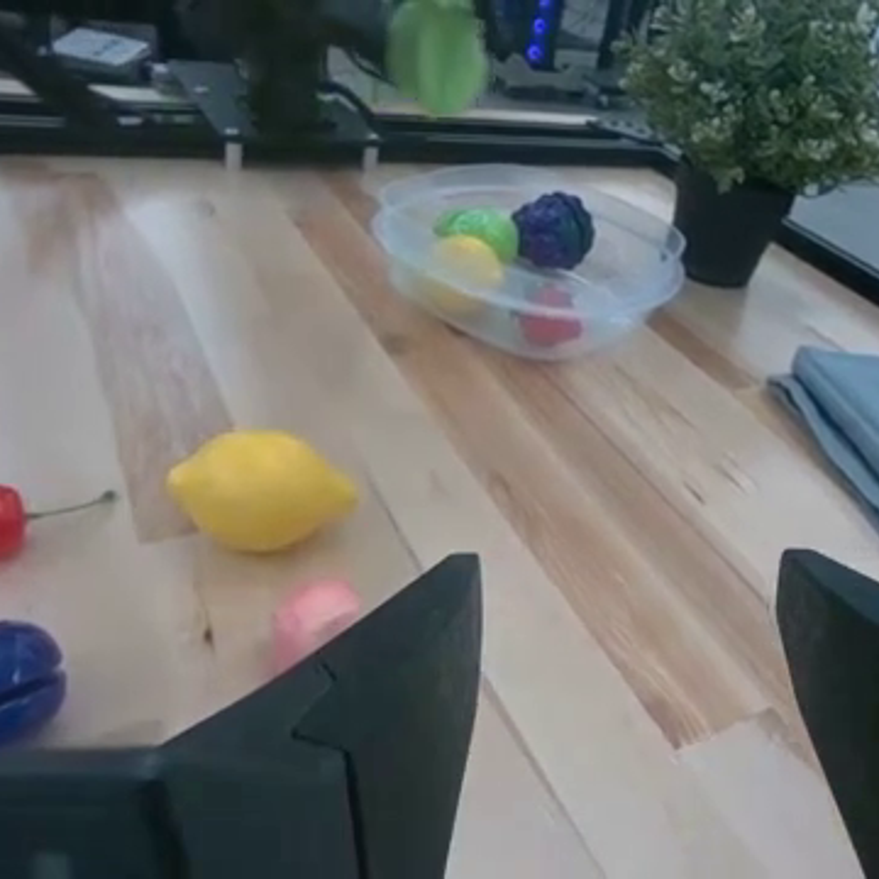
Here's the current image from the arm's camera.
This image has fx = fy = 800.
Operator: To push the lemon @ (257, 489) off the nearer of the photo's left and right edges, which side of it do I poke, left or right?
A) right
B) left
Robot: A) right
Operator: A rangefinder aimed at the lemon accidentally measured the small red bumpy fruit @ (550, 330) instead. Is the resulting reading for the lemon too low or too high?
A) too high
B) too low
Robot: A) too high
Operator: Turn the photo upside down with a half-turn. Is the lemon then to the left or right of the small red bumpy fruit @ (550, 330)?
A) right
B) left
Robot: A) right
Operator: If depth is the z coordinate along the optical axis, pointing away from the lens, is the depth of the small red bumpy fruit @ (550, 330) lower than that of the lemon?
A) no
B) yes
Robot: A) no
Operator: Rotating the picture 90 degrees counterclockwise, which would sit farther right, the small red bumpy fruit @ (550, 330) or the lemon?
A) the lemon
B) the small red bumpy fruit
Robot: A) the lemon
